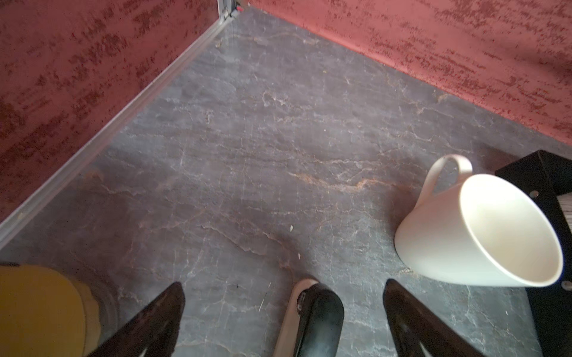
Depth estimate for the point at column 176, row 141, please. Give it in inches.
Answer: 10.0 in, roughly.
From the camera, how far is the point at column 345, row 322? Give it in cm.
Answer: It's about 19.9 cm away.
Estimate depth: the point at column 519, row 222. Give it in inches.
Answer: 6.8 in or so.
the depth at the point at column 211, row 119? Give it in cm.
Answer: About 27.8 cm from the camera.
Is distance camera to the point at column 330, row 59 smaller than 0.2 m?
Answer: No.
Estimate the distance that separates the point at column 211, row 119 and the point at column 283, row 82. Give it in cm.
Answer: Straight line: 13.4 cm.
